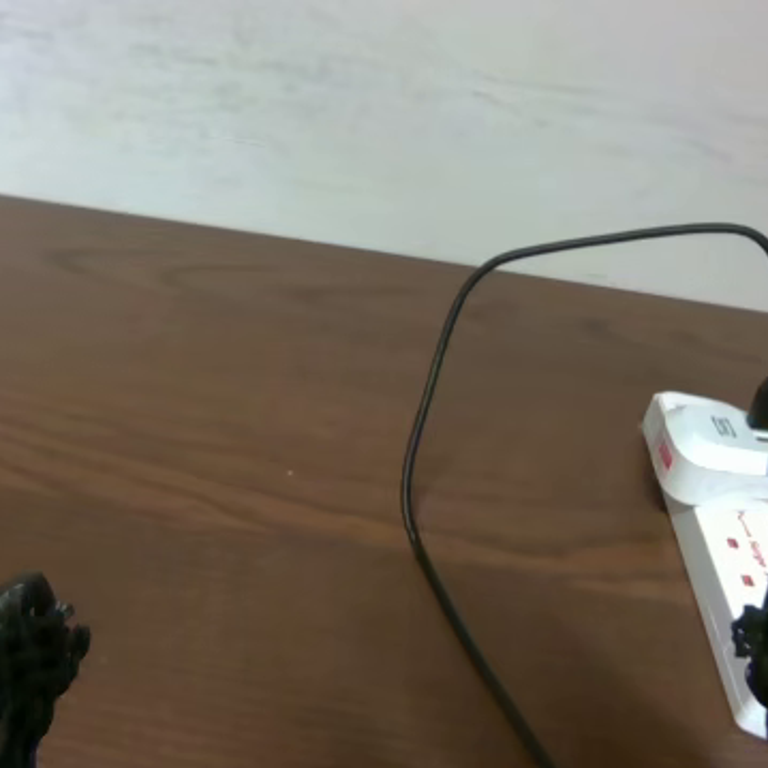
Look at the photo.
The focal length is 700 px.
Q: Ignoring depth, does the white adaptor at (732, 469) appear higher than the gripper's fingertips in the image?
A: Yes.
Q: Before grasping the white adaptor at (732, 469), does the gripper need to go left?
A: No.
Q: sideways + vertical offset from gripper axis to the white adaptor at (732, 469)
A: 16.2 cm to the right; 10.7 cm down.
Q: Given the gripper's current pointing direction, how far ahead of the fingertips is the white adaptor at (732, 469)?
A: 21.7 cm.
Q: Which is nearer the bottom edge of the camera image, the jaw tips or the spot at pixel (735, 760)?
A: The spot at pixel (735, 760).
